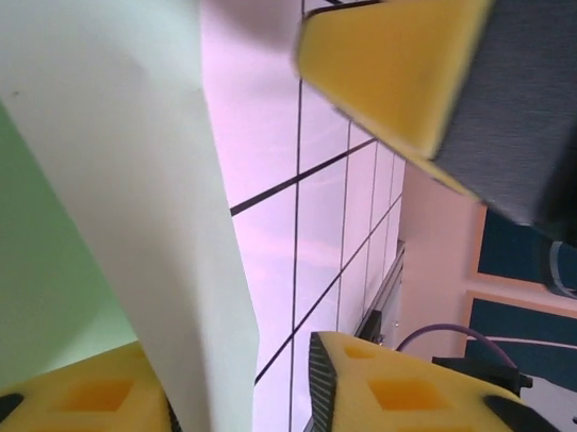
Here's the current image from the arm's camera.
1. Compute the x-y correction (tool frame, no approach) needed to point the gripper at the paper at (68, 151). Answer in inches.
left by 1.8 / up by 1.4
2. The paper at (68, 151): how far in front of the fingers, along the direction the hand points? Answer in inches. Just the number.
1.1
